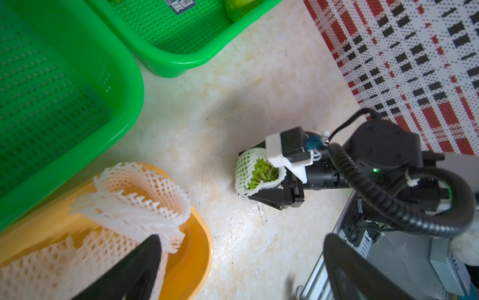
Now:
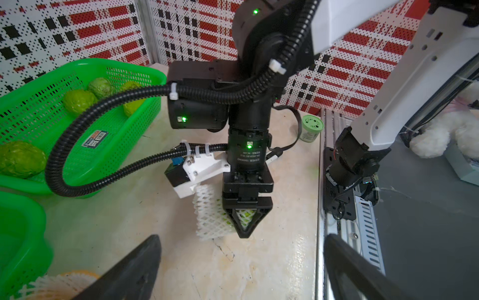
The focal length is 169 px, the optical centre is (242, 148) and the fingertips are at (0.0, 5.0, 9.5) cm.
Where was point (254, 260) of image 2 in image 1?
[278, 234]
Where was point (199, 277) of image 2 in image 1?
[236, 222]
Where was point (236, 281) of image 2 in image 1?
[260, 241]
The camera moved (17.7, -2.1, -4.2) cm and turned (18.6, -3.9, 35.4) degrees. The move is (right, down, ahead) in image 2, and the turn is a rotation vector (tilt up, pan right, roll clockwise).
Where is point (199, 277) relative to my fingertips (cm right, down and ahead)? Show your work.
Match in image 1: (236, 222)
Lens distortion: small
With the camera's turn undone = (236, 222) rotated by (-18.6, 3.9, -35.4) degrees = (320, 281)
Disparity in x = 320 - 199 = 121 px
Pixels from centre = 320 - 242 = 78 px
Depth = (focal length * move right - pixels from centre * move ahead) / disparity = (169 * 17.7 - 78 * (-4.2)) / 121 = (2991.3 - (-327.6)) / 121 = 3318.9 / 121 = 27.4 cm
Right of the camera ~ -6.9 cm
Down from the camera ~ 19.7 cm
From the fingertips = (right, down, depth) - fingertips = (-6.9, 19.7, 27.4) - (0.0, 5.0, 9.5) = (-6.9, 14.7, 17.9) cm
If I closed now, would that point be between the fingertips? no
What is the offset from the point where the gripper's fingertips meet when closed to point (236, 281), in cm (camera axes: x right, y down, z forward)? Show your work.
Match in image 1: (260, 241)
Lens distortion: small
With the camera's turn undone = (260, 241) rotated by (-18.6, 3.9, -35.4) degrees = (362, 287)
Disparity in x = 362 - 236 = 126 px
Pixels from centre = 362 - 242 = 120 px
Depth = (focal length * move right - pixels from centre * move ahead) / disparity = (169 * 17.7 - 120 * (-4.2)) / 126 = (2991.3 - (-504)) / 126 = 3495.3 / 126 = 27.7 cm
Right of the camera ~ -1.0 cm
Down from the camera ~ 20.5 cm
From the fingertips = (right, down, depth) - fingertips = (-1.0, 20.5, 27.7) - (0.0, 5.0, 9.5) = (-1.0, 15.5, 18.2) cm
If I closed now, would that point be between the fingertips? no
